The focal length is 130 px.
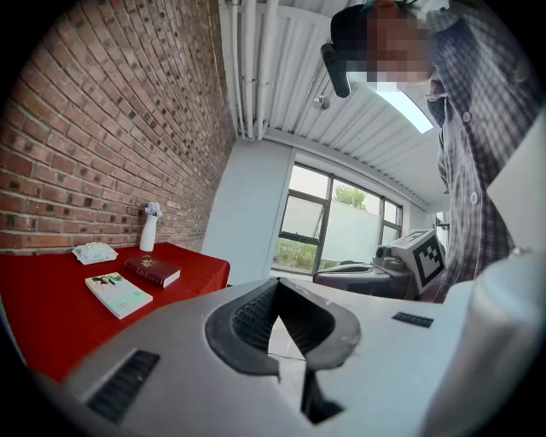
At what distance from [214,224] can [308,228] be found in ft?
5.725

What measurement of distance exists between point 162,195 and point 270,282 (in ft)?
3.719

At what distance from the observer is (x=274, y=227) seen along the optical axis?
6.857 ft

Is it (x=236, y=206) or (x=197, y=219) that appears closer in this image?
(x=197, y=219)

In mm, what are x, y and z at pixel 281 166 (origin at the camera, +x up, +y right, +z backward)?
(880, 118, -2207)

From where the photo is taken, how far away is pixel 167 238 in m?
0.964

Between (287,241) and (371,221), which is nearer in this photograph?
(287,241)

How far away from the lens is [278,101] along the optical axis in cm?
156.1

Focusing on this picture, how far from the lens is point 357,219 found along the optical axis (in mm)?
2774

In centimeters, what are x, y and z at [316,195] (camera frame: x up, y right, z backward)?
(42.2, 84.8, -259.5)

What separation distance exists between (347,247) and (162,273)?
311.8 cm

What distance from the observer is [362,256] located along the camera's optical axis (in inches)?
107.07

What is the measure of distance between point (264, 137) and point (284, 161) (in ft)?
1.942

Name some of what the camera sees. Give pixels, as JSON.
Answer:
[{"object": "white cloth", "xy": [95, 252]}, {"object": "white vase", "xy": [150, 226]}, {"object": "light book", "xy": [117, 294]}, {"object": "dark red book", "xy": [153, 270]}]

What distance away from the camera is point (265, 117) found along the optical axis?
1.887 m

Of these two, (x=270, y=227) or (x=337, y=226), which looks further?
(x=337, y=226)

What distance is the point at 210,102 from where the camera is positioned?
3.113 feet

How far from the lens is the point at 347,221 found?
2711 millimetres
